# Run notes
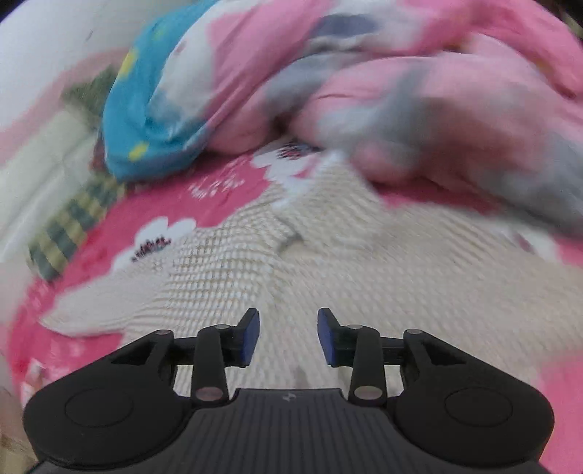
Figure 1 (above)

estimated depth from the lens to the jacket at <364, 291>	250 millimeters
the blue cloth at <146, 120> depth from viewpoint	534 millimeters
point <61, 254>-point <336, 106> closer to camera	Point <336, 106>
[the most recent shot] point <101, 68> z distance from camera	772 millimeters
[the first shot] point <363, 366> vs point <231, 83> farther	Point <231, 83>
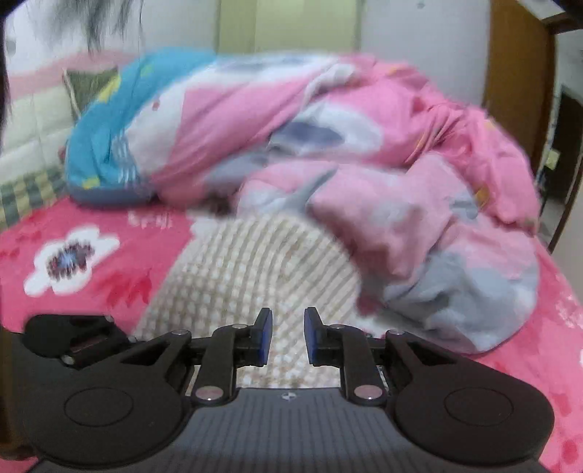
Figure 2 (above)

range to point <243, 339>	89 millimeters
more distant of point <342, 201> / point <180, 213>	Point <180, 213>
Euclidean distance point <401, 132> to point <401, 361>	639 millimeters
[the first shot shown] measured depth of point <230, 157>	589 millimeters
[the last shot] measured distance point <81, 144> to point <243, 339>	799 millimeters
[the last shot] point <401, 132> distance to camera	568 millimeters
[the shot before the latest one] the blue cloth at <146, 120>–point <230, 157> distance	239 millimeters
